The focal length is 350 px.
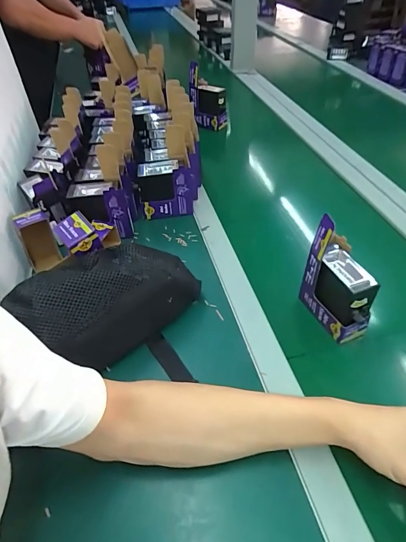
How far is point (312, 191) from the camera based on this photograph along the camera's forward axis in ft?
5.171

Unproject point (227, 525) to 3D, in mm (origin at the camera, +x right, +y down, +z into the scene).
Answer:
(23, 239, 332)

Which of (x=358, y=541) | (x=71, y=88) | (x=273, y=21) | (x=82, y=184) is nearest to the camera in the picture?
(x=358, y=541)

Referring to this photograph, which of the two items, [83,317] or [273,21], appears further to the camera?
[273,21]

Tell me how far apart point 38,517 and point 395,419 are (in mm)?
362

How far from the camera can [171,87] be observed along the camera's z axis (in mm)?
805

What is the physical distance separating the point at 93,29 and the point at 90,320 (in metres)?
1.266

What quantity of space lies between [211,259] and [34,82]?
148.4 centimetres

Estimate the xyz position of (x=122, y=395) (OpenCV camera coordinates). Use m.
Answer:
(-0.081, 0.126, 0.358)

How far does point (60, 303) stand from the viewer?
40.8 centimetres

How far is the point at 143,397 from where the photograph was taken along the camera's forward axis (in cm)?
36.1

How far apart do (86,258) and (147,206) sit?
24.6 centimetres

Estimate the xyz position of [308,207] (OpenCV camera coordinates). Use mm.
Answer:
(509, -305, 1698)

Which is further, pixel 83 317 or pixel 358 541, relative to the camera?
pixel 83 317

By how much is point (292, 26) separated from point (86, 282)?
266.2 centimetres

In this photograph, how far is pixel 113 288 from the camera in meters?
0.435

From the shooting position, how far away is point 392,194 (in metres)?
0.731

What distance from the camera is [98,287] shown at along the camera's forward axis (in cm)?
42.4

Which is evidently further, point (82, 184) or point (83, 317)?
point (82, 184)

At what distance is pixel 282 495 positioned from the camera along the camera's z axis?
342mm

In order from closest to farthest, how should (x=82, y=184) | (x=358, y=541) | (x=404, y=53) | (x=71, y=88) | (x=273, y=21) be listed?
1. (x=358, y=541)
2. (x=82, y=184)
3. (x=71, y=88)
4. (x=404, y=53)
5. (x=273, y=21)

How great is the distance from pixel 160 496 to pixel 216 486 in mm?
56

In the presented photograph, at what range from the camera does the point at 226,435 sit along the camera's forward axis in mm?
345
